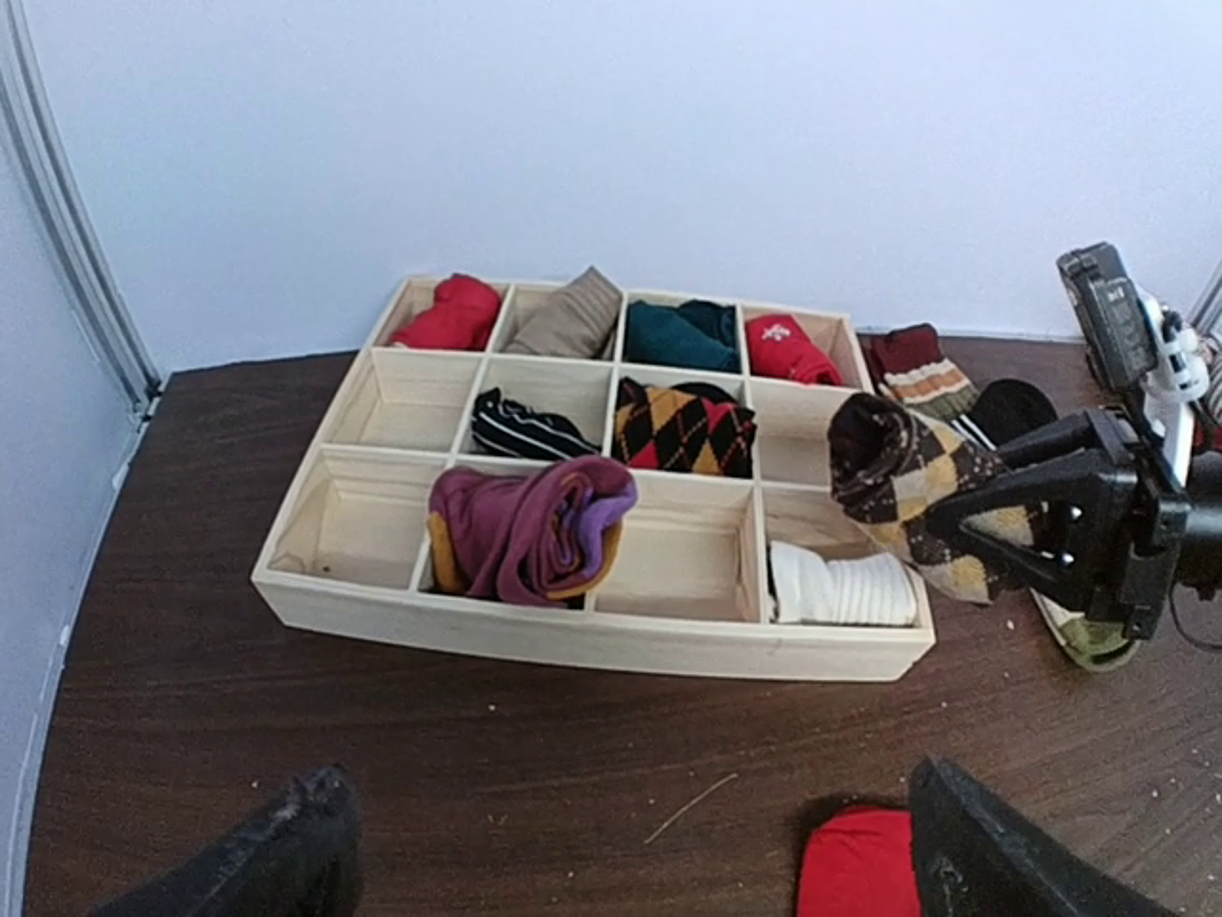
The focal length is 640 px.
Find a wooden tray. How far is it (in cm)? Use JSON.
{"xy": [575, 640], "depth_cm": 29.6}
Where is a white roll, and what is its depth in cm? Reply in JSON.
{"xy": [842, 587], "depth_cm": 30.0}
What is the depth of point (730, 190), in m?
0.440
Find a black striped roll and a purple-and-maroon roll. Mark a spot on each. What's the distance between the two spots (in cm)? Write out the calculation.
Black striped roll: pixel (529, 423), depth ≈ 36.8 cm
Purple-and-maroon roll: pixel (529, 530), depth ≈ 27.3 cm
Offset across the image ≈ 5.6 cm
Depth offset = 36.8 - 27.3 = 9.5 cm
Distance = sqrt(offset across the image^2 + depth offset^2) = sqrt(5.6^2 + 9.5^2) = 11.0 cm
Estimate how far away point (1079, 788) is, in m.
0.276
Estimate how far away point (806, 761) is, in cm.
29.1
